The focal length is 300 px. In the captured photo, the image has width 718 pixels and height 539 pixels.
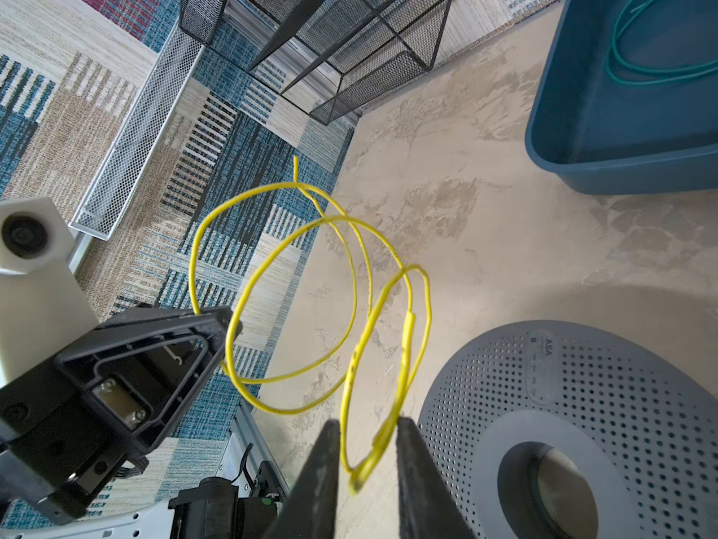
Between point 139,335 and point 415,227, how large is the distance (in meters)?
0.366

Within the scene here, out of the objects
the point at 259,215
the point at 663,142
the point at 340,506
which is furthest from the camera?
the point at 259,215

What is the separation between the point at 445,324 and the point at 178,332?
275 mm

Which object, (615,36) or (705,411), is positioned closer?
(705,411)

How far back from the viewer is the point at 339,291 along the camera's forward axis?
0.559m

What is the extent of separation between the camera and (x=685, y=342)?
195 millimetres

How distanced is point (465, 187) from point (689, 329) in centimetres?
25.7

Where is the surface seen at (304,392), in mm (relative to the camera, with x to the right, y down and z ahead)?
(-94, 202, 538)

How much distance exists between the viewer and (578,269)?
26.0 cm

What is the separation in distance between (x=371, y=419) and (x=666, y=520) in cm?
29.4

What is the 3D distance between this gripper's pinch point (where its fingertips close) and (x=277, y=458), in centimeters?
52.8

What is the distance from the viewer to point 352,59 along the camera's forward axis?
0.636 m

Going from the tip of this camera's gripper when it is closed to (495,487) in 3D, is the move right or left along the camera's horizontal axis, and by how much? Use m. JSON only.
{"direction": "right", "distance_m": 0.088}

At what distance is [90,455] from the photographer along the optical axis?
6.19 inches

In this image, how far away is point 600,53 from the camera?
298 mm

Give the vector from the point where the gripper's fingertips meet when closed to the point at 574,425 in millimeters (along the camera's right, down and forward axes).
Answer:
(125, 36, 80)

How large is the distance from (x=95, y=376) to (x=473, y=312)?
30.8cm

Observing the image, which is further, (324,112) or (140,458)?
(324,112)

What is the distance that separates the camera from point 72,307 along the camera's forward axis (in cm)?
17.6

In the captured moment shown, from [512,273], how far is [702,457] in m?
0.188

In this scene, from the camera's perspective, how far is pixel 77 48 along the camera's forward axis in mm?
534

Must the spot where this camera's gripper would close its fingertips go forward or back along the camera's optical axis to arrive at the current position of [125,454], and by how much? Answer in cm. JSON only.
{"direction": "forward", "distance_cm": 7.3}

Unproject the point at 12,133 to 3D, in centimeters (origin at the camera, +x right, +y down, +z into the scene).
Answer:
(-55.8, -20.7, 50.5)

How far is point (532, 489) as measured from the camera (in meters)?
0.221

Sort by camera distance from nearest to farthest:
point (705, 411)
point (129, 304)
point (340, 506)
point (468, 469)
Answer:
1. point (705, 411)
2. point (468, 469)
3. point (340, 506)
4. point (129, 304)

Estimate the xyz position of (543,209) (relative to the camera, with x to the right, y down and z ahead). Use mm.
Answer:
(189, -58, 303)

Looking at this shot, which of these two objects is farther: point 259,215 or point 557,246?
point 259,215
